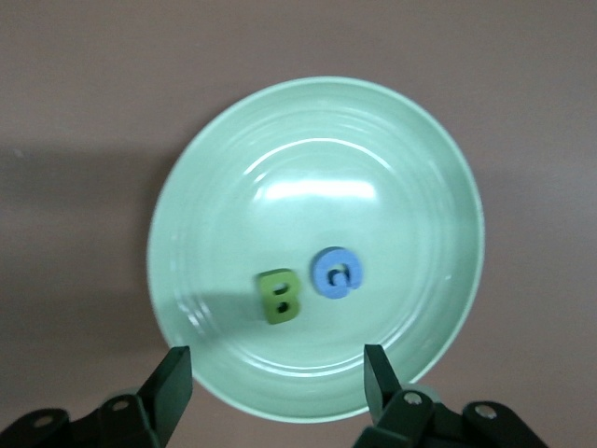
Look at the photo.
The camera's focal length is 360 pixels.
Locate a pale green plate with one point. (x=410, y=187)
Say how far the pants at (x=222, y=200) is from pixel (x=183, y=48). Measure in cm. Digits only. Pants not found
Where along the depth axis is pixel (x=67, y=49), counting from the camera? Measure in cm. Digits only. 18.1
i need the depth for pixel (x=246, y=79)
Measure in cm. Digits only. 20.4
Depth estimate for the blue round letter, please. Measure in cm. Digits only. 22.4
